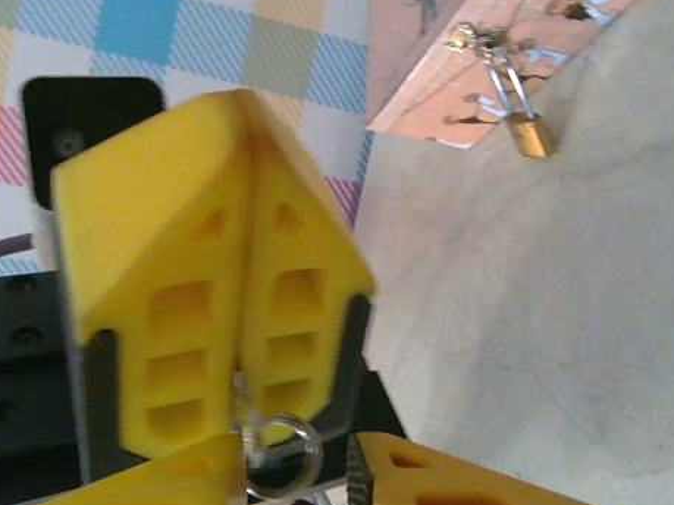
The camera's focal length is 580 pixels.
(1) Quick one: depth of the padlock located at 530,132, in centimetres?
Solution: 36.0
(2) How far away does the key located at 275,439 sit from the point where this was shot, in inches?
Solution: 4.4
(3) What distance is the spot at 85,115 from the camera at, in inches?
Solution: 6.5
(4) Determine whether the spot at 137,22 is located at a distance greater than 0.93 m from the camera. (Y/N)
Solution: N
